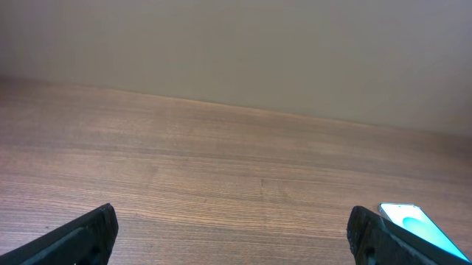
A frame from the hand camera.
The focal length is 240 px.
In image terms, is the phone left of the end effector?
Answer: No
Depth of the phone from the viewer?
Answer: 35 cm
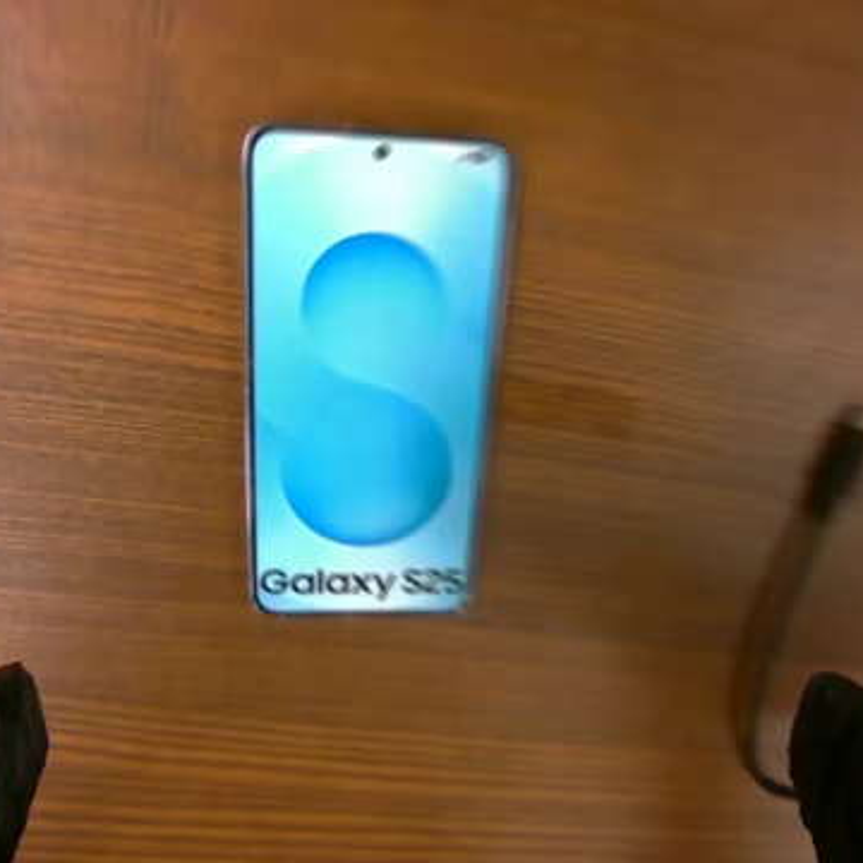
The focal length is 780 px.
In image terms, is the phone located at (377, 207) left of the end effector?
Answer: Yes
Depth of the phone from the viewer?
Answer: 20 cm
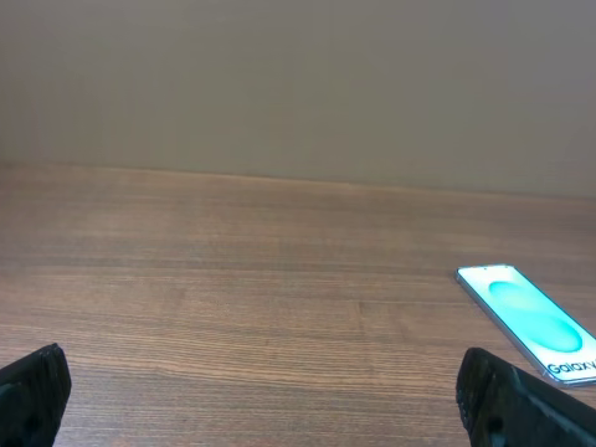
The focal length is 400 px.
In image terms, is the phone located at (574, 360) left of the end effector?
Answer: No
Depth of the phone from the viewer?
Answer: 32 cm
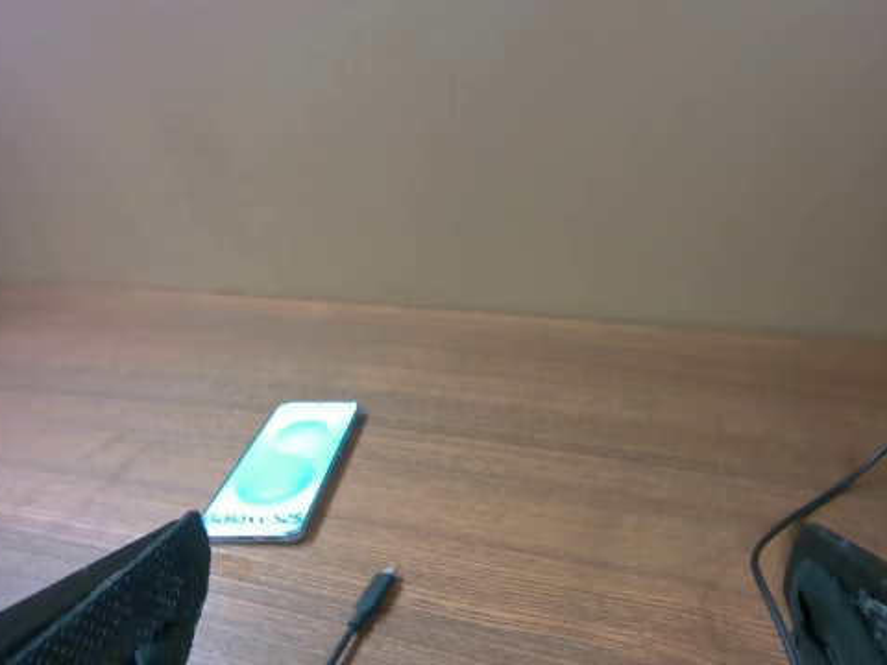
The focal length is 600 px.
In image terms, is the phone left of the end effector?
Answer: Yes
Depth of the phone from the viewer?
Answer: 37 cm
